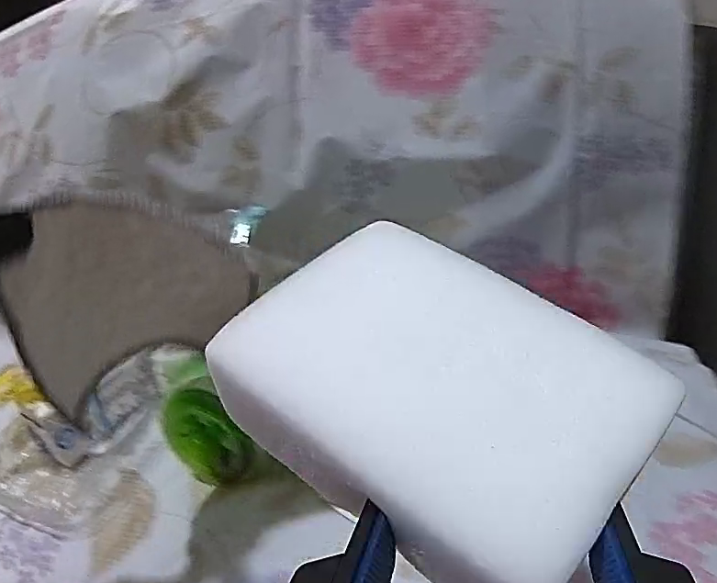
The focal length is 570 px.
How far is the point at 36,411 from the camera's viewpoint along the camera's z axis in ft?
1.084

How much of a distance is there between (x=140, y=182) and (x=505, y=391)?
0.420 metres

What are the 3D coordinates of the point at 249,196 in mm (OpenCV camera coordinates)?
(-91, -78, 459)

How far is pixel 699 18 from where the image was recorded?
0.413m

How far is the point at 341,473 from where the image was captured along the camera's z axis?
0.113 metres

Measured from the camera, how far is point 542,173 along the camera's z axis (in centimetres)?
40.4

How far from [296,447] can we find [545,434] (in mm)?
55

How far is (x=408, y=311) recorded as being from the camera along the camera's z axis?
5.33 inches

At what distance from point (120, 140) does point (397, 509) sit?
0.437 m

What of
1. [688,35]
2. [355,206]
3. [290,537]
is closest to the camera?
[290,537]

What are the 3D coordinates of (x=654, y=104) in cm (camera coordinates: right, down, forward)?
(20.7, -14.6, 36.1)

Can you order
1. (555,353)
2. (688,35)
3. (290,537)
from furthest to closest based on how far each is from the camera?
1. (688,35)
2. (290,537)
3. (555,353)

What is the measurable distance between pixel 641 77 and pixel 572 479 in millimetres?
361

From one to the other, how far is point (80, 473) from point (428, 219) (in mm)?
314

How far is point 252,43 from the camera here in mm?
423

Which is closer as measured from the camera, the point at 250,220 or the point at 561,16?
the point at 561,16

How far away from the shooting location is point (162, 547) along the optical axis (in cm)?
26.9

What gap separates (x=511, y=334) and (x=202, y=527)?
0.226 meters

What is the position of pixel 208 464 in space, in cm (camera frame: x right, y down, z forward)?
(-8.9, 9.4, 30.8)

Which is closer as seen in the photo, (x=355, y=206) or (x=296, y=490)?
(x=296, y=490)

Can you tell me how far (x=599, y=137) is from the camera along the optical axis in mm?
382

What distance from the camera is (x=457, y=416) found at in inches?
4.47

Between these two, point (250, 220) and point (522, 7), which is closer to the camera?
point (522, 7)
